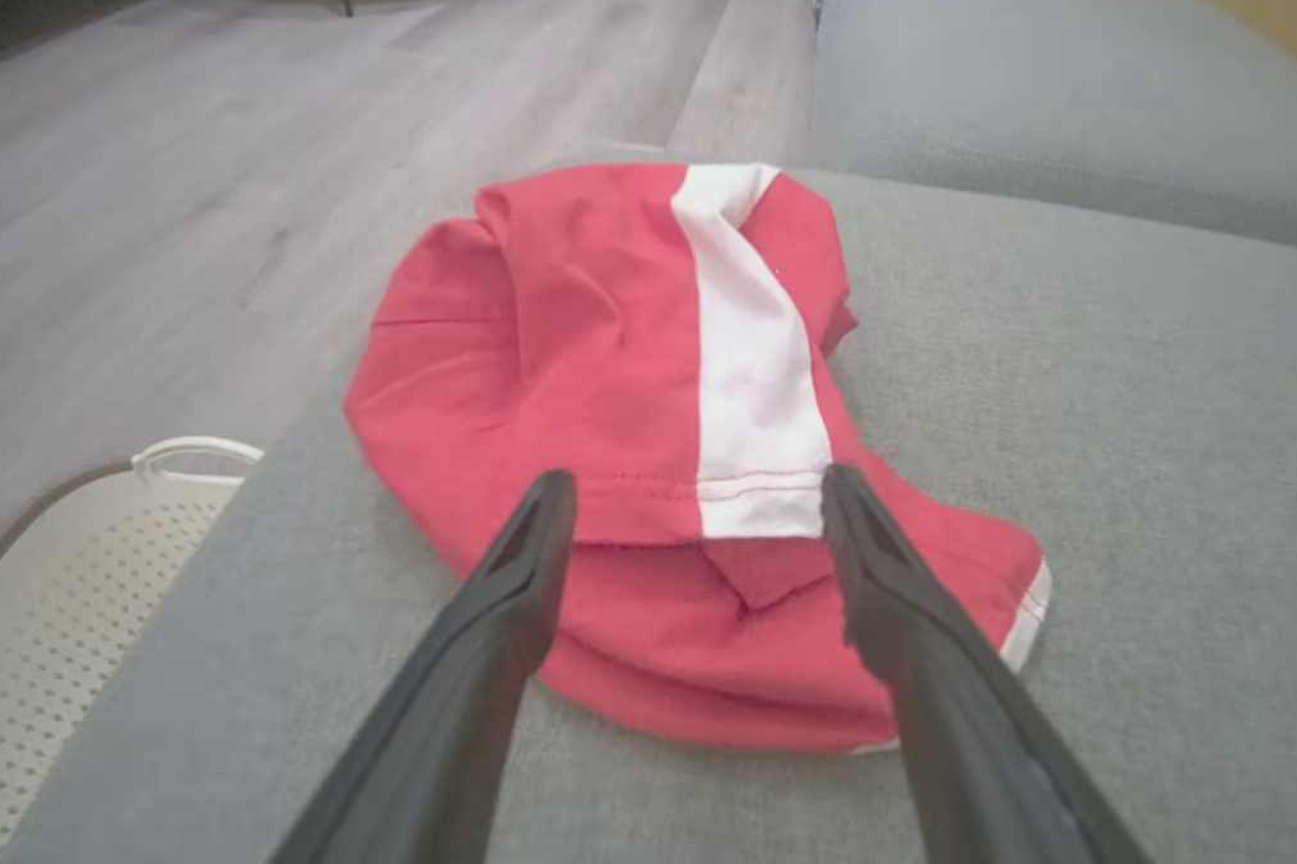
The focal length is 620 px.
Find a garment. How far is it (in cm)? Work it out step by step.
Pixel: (618, 330)
Edge pixels: (506, 182), (856, 752)
Apparent span = sqrt((856 - 506)^2 + (752 - 182)^2) = 669 px
Actual span ≈ 18.0 cm
Depth = focal length * actual span / apparent span = 620 * 18.0 / 669 = 16.7 cm
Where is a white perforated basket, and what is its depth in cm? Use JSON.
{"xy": [33, 623], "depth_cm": 42.8}
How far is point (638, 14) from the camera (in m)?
1.675
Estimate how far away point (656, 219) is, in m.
0.203
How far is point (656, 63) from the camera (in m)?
1.451
